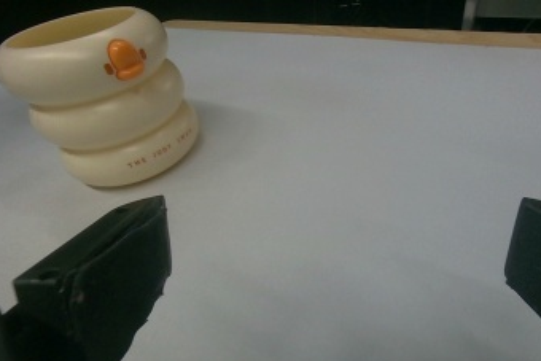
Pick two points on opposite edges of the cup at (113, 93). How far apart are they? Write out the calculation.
Actual size ≈ 9.6 cm
Edge pixels: (33, 124), (177, 69)
Size in the image = sqrt((177 - 33)^2 + (124 - 69)^2) = 154 px
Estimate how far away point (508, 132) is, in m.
0.23
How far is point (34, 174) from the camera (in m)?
0.28
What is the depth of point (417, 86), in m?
0.30
